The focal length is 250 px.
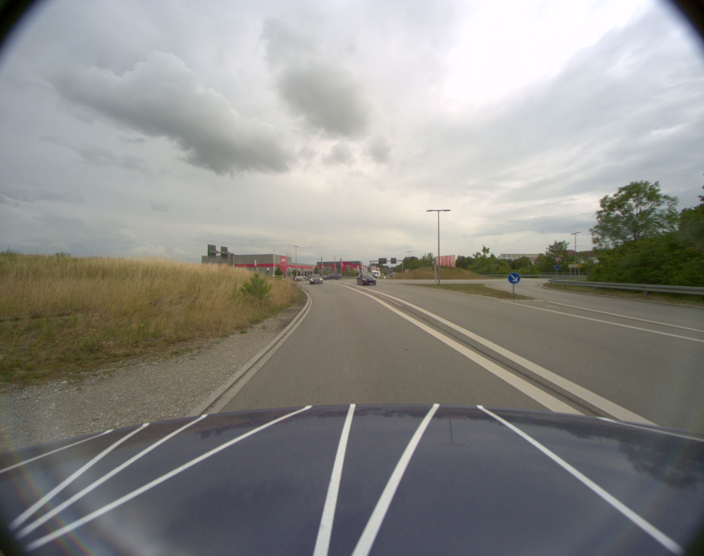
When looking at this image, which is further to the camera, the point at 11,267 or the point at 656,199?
the point at 656,199

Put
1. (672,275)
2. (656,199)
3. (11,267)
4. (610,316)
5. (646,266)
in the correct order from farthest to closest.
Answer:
(656,199)
(646,266)
(672,275)
(11,267)
(610,316)

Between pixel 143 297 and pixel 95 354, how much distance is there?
3400 mm

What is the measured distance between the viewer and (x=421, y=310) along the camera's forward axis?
10.8 meters

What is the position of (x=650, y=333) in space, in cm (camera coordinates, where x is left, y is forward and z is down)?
(-720, 600, 127)

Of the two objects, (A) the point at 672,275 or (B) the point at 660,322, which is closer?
(B) the point at 660,322

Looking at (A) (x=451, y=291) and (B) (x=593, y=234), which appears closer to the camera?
(A) (x=451, y=291)

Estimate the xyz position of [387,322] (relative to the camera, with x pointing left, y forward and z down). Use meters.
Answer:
(-1.16, 8.48, 1.43)

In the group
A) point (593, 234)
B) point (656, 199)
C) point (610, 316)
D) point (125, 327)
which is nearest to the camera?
point (125, 327)

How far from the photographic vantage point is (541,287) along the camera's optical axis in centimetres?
2423

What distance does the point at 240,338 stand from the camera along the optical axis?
6.63 meters

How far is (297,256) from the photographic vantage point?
5646 centimetres

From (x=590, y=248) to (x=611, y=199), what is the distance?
15.2 feet

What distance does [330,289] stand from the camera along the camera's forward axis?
26.9 m

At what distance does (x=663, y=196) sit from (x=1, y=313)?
117ft

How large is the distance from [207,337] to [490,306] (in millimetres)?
11129

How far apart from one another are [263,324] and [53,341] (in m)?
4.72

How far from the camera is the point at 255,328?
7.91 m

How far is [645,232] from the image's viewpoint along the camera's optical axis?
1854 centimetres

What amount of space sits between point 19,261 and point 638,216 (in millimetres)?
42425

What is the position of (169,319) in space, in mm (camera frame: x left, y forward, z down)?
(4893, 6586, 1020)

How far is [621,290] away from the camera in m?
16.3

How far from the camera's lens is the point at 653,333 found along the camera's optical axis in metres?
5.96
